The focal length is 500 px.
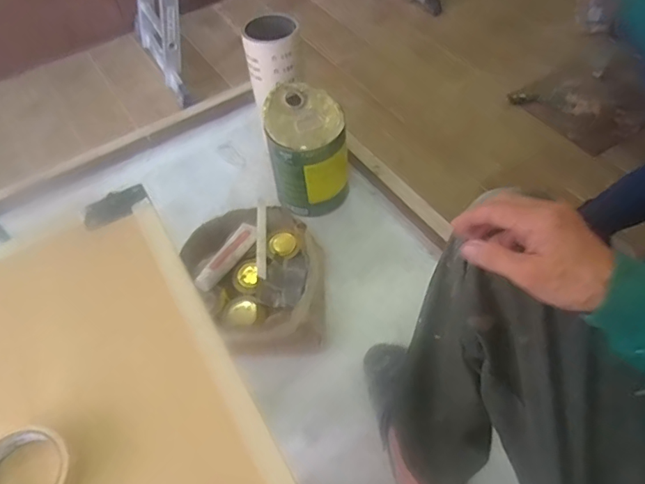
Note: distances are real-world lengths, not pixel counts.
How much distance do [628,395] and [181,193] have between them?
1041mm

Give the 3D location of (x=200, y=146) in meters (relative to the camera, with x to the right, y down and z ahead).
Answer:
(-0.312, -0.244, 1.289)

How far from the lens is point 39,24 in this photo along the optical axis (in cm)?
205.7

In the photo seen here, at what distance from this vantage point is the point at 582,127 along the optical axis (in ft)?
5.777

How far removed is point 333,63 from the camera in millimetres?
2065

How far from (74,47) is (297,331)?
6.330 feet

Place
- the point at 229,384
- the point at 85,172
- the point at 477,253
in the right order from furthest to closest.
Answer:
1. the point at 85,172
2. the point at 229,384
3. the point at 477,253

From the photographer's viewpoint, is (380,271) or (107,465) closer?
(107,465)

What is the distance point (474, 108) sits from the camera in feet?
6.006

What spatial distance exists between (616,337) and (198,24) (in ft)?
7.802

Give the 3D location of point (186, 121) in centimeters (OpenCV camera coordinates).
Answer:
(-35.1, -31.1, 130.2)

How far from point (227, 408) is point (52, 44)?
2.159 m

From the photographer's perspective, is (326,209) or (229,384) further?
(326,209)

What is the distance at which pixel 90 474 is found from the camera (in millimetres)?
463

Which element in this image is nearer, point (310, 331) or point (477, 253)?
point (477, 253)

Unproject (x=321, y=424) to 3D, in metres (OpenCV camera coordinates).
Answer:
(-0.002, 0.310, 0.856)

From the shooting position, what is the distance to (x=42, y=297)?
0.579 m

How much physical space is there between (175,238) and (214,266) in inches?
11.34

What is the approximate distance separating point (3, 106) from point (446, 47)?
1.882 meters

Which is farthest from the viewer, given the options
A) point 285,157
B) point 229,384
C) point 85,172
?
point 85,172

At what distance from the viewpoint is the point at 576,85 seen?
185.7cm

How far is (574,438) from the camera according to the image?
44.3cm

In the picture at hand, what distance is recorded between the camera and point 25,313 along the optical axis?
1.863 ft
